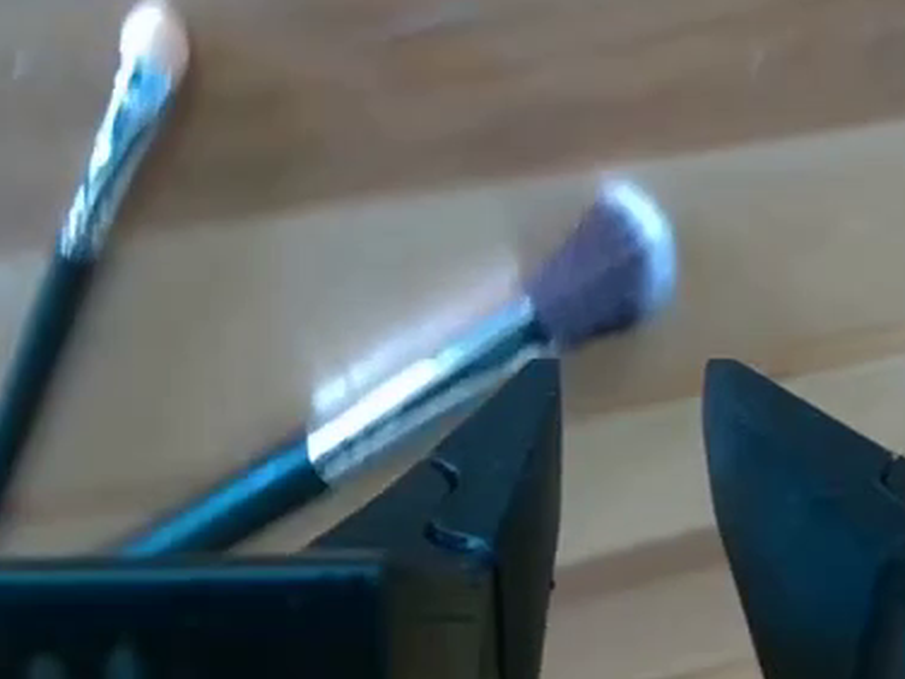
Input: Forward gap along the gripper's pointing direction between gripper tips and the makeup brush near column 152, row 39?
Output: 2.1cm
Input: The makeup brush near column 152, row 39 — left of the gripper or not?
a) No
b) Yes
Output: b) Yes
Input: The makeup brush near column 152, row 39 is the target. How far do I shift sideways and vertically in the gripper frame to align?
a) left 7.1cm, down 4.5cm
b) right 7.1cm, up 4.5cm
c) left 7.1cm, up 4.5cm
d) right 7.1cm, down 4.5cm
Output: c) left 7.1cm, up 4.5cm
